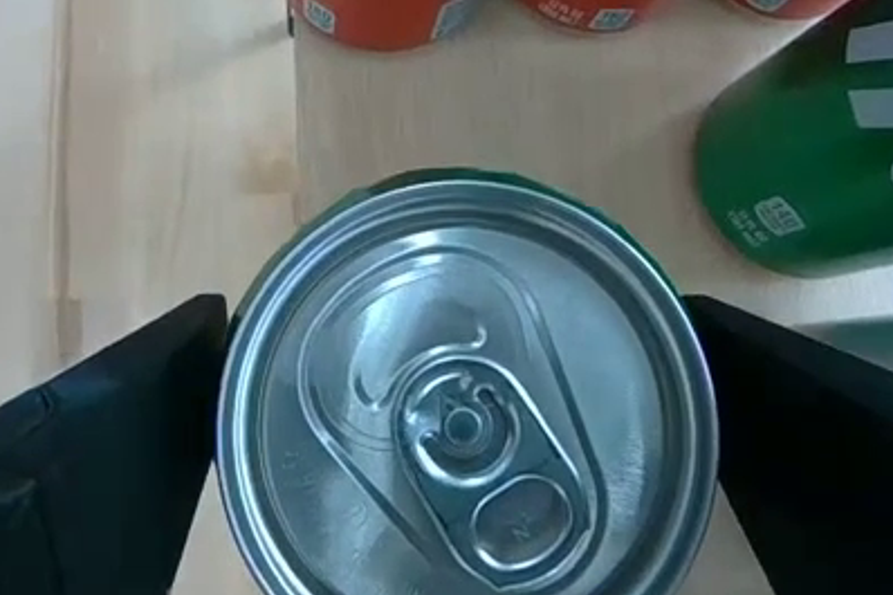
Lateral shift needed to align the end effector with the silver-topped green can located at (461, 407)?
Left by 3 millimetres

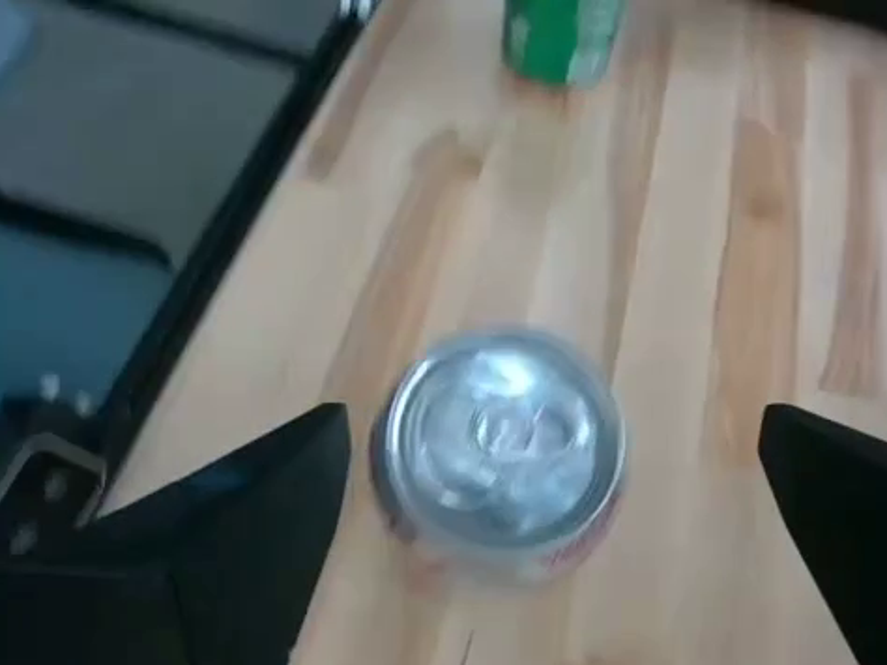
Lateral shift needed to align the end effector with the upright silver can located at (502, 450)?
Left by 13 millimetres

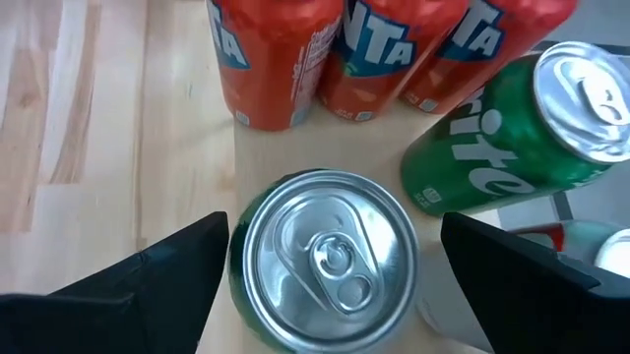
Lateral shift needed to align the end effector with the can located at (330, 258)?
Left by 5 millimetres

